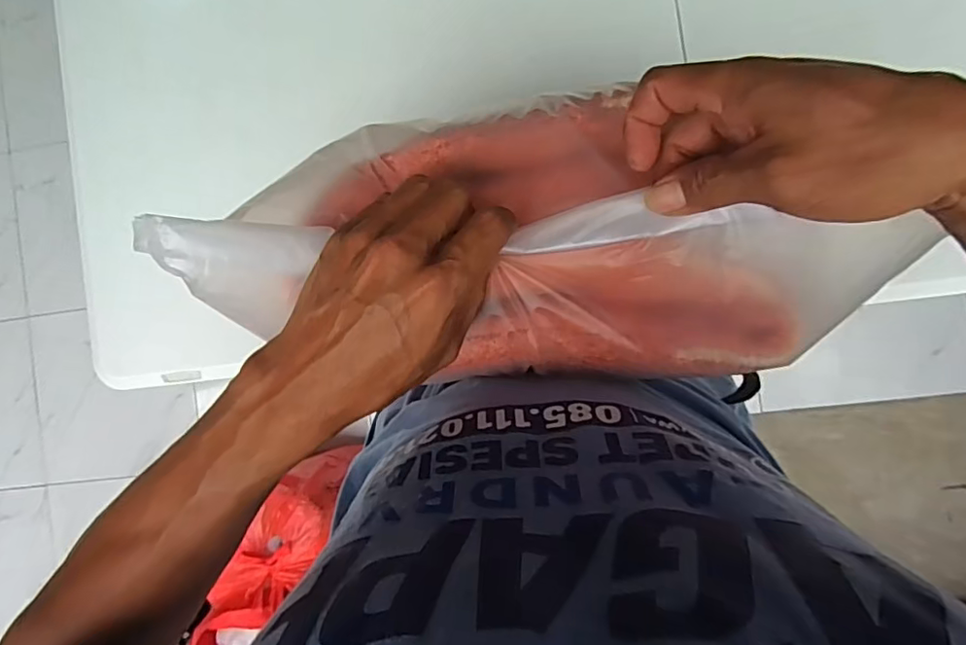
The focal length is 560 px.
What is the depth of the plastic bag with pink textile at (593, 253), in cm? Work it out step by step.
Edges: (133, 233), (945, 233)
True size: about 48.0 cm
Size in the image = 945 - 133 = 812 px
Distance = focal length * true size / size in the image = 560 * 48.0 / 812 = 33.1 cm
